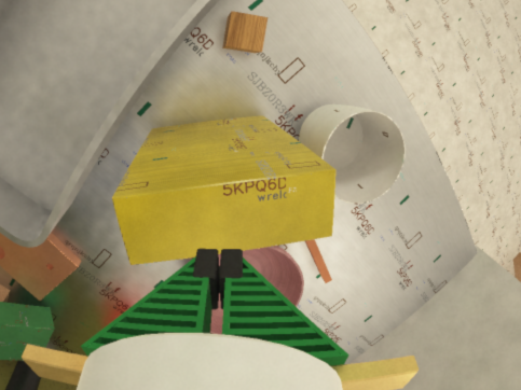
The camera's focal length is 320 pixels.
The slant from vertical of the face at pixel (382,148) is 4°.
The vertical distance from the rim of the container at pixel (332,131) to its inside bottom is 3.3 inches.
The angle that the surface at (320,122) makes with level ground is 86°.
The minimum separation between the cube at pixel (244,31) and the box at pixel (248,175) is 2.8 inches.
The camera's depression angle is 64°.
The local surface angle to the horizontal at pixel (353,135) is 0°.
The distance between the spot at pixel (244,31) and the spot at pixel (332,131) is 5.1 inches.
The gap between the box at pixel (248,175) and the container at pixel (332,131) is 1.4 inches.
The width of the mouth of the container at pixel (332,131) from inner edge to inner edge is 3.8 inches.
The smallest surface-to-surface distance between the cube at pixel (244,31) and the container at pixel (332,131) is 3.6 inches.
